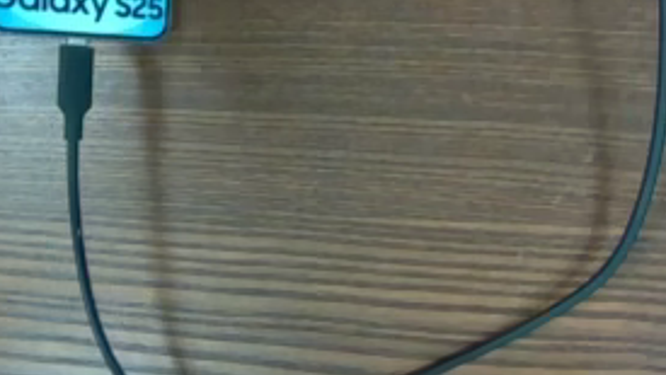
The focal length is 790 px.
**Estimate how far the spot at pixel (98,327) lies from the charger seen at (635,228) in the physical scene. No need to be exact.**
around 8in

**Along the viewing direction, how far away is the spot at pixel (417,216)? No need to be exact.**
around 11in

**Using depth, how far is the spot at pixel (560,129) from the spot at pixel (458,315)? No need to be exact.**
around 3in

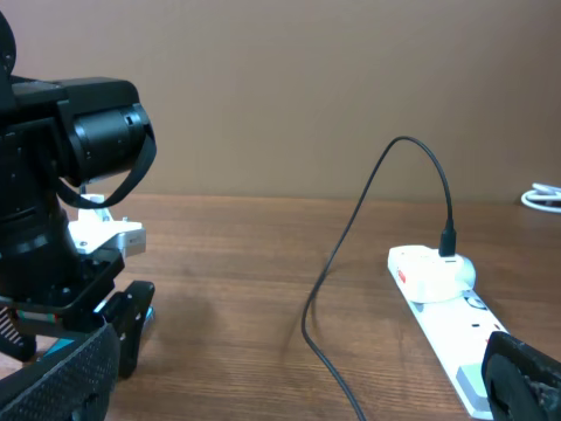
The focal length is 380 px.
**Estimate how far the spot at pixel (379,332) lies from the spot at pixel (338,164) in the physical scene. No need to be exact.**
around 13in

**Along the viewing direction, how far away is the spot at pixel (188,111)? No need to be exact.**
around 24in

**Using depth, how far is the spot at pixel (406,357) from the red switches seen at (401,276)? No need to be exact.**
around 3in

